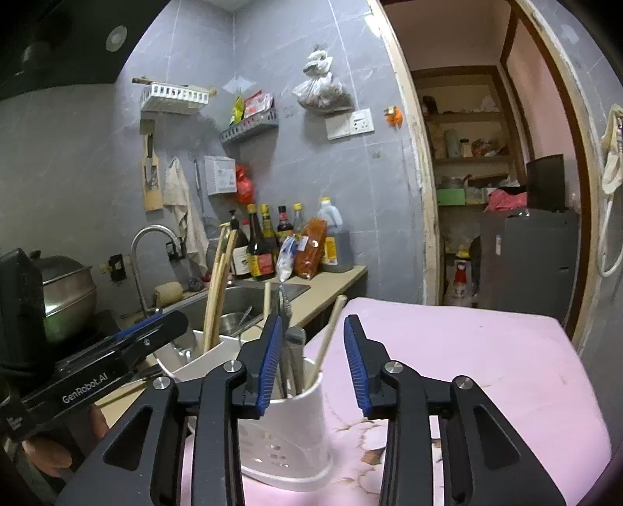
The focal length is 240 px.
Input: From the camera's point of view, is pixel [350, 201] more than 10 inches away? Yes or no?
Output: yes
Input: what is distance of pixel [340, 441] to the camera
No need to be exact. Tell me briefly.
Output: Roughly 8 inches.
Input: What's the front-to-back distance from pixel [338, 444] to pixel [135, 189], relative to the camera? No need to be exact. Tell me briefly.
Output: Roughly 17 inches.
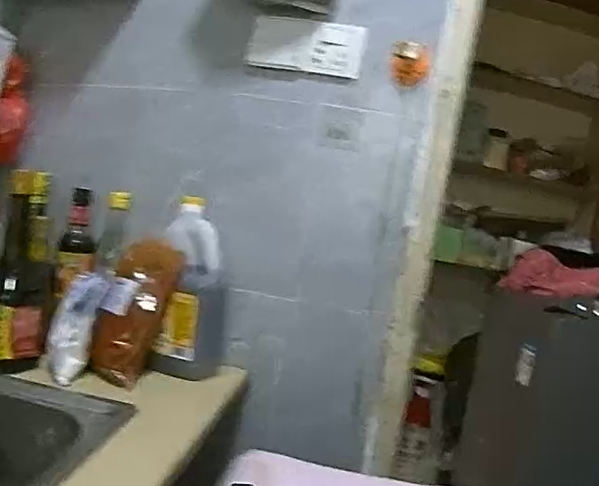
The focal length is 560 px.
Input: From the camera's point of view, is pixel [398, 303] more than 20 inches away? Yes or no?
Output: yes
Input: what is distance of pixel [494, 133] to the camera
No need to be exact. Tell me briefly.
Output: Roughly 81 inches.
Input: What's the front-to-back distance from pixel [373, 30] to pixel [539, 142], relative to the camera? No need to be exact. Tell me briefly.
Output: Roughly 48 inches.
